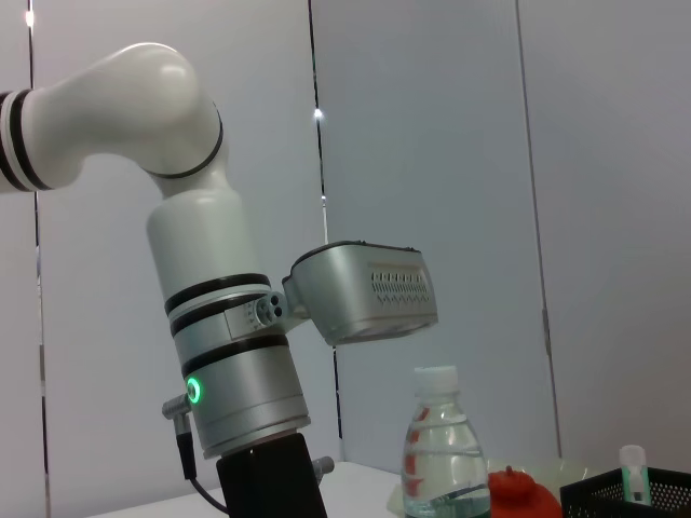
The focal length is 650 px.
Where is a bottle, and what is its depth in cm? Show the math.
Position in the image: (445, 466)
Edges: (406, 441), (477, 441)
Apparent size = 477 - 406 = 71 px
Physical size ~ 4.9 cm
Depth = focal length * physical size / apparent size = 650 * 4.9 / 71 = 44.9 cm
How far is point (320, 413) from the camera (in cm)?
100.2
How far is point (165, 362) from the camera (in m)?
0.895
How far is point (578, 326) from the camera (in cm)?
66.2
